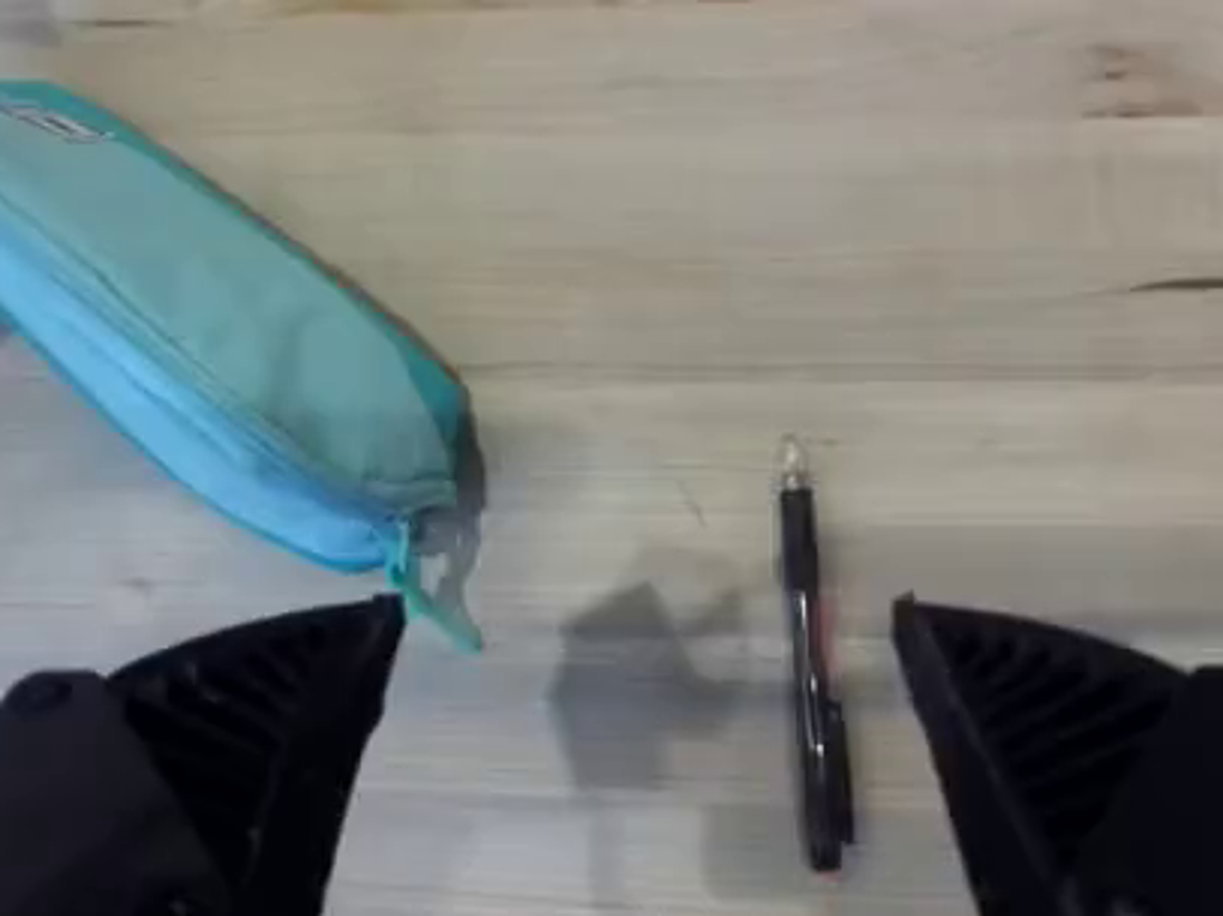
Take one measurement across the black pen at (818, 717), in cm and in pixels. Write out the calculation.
Physical size ≈ 14.6 cm
Endpoints: (795, 439), (832, 873)
Size in pixels = √((832 - 795)² + (873 - 439)²) = 436 px
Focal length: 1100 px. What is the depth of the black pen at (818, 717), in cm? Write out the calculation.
Depth = focal length × physical size / size in pixels = 1100 × 14.6 / 436 = 36.8 cm
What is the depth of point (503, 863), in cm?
38.3
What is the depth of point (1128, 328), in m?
0.37
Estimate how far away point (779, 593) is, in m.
0.38
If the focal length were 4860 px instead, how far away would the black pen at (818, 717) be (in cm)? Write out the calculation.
Depth = focal length × physical size / size in pixels = 4860 × 14.6 / 436 = 162.7 cm
